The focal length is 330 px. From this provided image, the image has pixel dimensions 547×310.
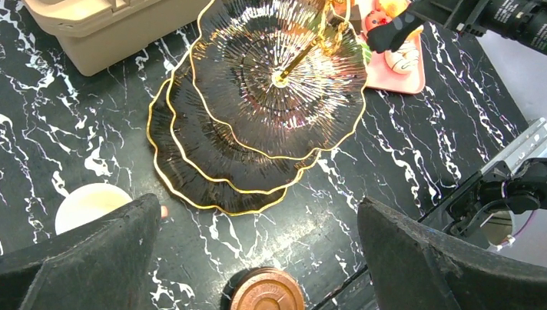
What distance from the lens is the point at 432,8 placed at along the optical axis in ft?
1.626

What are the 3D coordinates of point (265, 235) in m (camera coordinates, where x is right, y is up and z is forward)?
(-0.013, -0.127, 0.522)

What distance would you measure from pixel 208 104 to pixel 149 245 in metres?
0.157

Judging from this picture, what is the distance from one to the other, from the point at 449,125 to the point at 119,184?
2.110 feet

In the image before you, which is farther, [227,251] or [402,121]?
[402,121]

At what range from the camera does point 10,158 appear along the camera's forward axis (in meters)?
0.425

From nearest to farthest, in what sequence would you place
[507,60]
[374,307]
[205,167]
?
[205,167], [374,307], [507,60]

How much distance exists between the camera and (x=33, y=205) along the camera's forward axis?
0.423 metres

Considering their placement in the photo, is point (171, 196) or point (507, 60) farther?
point (507, 60)

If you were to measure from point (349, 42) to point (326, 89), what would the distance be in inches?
1.98

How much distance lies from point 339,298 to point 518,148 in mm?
558

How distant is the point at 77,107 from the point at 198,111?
0.719ft

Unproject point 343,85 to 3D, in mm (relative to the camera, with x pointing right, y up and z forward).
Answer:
(66, 66, 317)

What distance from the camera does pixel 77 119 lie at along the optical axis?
46.4cm

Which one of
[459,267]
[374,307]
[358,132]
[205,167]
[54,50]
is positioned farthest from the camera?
[358,132]

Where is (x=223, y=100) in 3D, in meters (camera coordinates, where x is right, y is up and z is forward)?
(-0.042, 0.045, 0.276)

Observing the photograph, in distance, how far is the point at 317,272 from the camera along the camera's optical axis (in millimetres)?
538

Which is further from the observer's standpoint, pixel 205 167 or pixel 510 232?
pixel 510 232

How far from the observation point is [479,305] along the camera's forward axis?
6.7 cm

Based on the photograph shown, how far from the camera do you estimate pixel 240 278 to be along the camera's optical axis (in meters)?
0.494

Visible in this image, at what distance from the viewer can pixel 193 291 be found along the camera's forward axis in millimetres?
468

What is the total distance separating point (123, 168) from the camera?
47.2cm

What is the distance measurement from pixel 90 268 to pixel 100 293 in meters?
0.011
